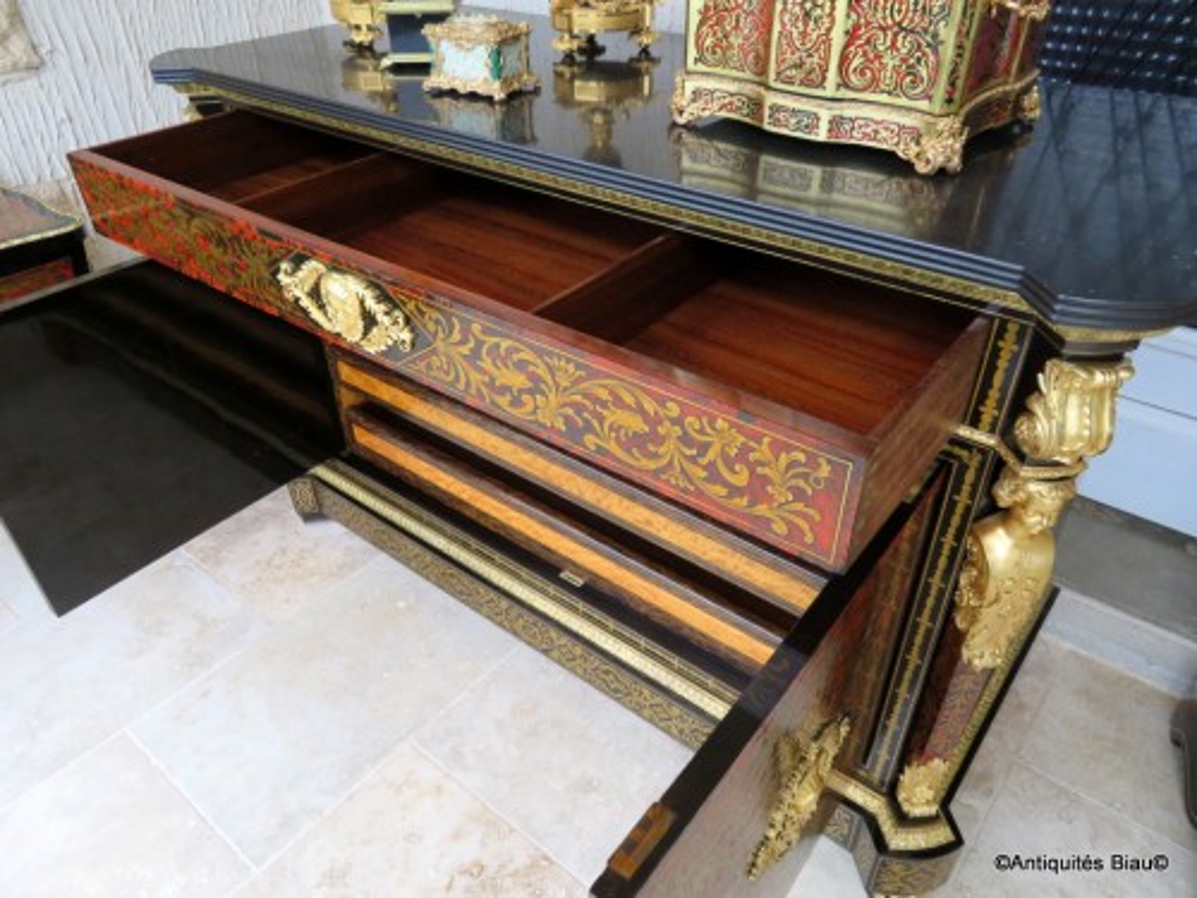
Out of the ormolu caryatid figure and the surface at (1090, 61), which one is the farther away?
surface at (1090, 61)

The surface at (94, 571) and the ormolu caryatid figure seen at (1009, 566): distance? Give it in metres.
1.52

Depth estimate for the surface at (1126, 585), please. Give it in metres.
2.18

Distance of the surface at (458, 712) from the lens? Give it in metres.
2.16

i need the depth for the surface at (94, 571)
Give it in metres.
2.15

